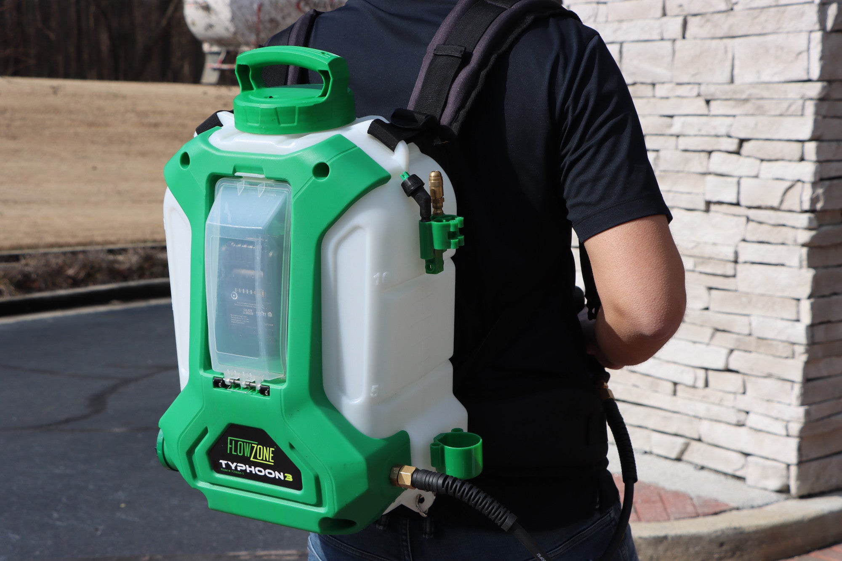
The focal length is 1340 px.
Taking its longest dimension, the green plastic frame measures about 40 cm.
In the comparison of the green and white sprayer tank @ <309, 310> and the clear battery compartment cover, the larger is the green and white sprayer tank.
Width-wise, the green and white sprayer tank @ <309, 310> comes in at 30 cm.
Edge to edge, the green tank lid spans 13 cm.
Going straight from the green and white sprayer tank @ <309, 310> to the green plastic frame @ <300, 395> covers 9 cm.
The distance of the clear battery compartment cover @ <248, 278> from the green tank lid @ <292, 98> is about 20 cm.
